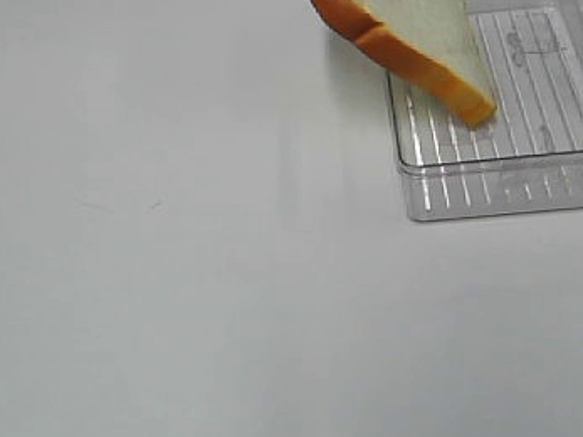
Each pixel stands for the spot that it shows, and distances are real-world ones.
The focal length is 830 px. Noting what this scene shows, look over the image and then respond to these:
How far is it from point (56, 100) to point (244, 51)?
0.414 feet

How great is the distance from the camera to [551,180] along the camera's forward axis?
42.6 cm

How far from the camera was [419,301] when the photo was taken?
0.415 meters

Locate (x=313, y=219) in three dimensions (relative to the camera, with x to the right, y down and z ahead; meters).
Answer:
(0.012, 0.000, 0.456)

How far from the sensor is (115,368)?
407 millimetres

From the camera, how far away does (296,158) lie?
1.594 feet

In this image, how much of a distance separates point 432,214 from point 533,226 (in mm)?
53

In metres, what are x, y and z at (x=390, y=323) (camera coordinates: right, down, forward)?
(0.049, 0.052, 0.408)

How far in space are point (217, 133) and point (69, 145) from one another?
0.300ft

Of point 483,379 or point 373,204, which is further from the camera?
point 373,204

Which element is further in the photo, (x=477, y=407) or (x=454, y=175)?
(x=454, y=175)

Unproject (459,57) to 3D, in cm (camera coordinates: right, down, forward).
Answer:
(9.5, -9.1, 46.9)

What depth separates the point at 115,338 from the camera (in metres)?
0.418

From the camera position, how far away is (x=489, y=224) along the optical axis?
0.442 m

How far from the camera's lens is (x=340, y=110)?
1.666ft

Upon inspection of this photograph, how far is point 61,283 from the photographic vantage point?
1.456 ft

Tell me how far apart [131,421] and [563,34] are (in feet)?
1.171

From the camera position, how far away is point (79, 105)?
532 mm

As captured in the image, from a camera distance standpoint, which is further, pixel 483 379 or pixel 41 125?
pixel 41 125

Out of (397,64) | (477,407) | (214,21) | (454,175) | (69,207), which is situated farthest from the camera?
(214,21)

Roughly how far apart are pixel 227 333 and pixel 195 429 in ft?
0.169

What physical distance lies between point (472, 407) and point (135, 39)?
341mm

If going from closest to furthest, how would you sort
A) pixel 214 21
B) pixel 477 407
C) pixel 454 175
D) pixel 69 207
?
pixel 477 407, pixel 454 175, pixel 69 207, pixel 214 21
